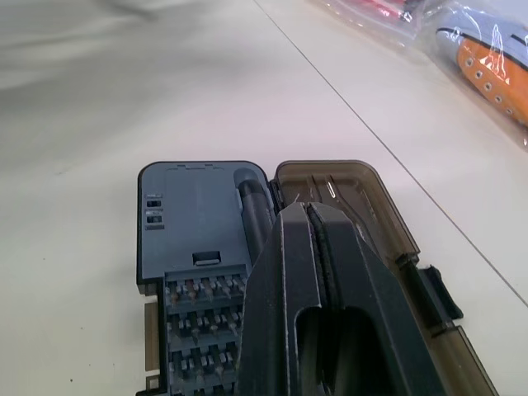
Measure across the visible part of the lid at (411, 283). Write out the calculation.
Physical size ≈ 15.7 cm
Endpoints: (301, 162), (475, 353)
Apparent size = √((475 - 301)² + (353 - 162)²) = 258 px
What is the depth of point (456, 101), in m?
0.388
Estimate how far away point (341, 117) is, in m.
0.316
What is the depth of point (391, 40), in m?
0.464
